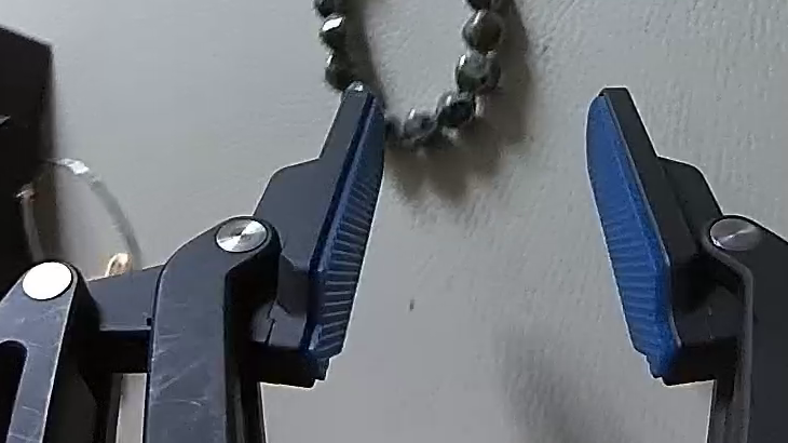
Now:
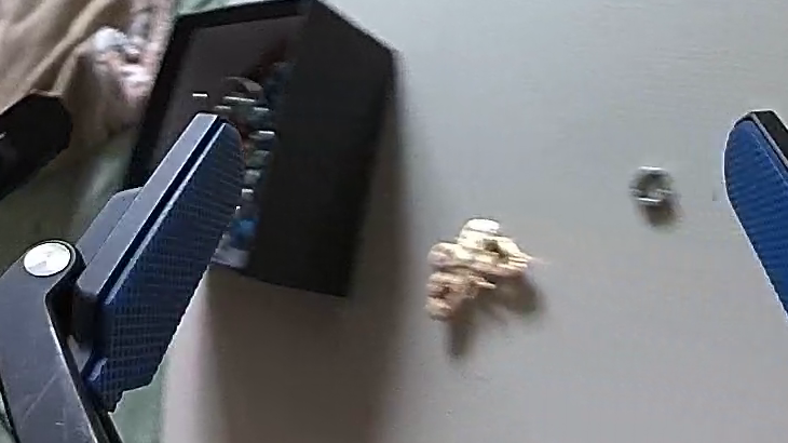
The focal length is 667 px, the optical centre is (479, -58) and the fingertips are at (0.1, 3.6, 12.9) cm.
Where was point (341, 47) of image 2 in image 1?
out of view
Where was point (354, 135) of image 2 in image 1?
[6, 148]
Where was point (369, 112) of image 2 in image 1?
[28, 122]
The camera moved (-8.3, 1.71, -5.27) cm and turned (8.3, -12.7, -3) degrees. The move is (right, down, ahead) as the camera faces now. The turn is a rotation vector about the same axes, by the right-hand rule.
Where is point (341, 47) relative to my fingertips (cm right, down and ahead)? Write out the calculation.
Match in image 1: out of view, so can't triangulate
Depth ≈ 27.0 cm
Right of the camera = (x - centre x) × depth / focal length = (341 - 479) × 27.0 / 667 = -5.6 cm
Down from the camera = (y - centre y) × depth / focal length = (47 - (-58)) × 27.0 / 667 = 4.3 cm
From the fingertips = (right, down, depth) - fingertips = (-5.6, 4.3, 27.0) - (0.1, 3.6, 12.9) = (-5.7, 0.7, 14.1) cm
Between the fingers? no
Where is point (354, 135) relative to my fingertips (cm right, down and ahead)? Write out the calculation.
Match in image 1: (6, 148)
Lens distortion: too large to triangulate
Depth ≈ 26.7 cm
Right of the camera ≈ -5.2 cm
Down from the camera ≈ 8.1 cm
From the fingertips = (right, down, depth) - fingertips = (-5.2, 8.1, 26.7) - (0.1, 3.6, 12.9) = (-5.3, 4.5, 13.8) cm
Between the fingers? no
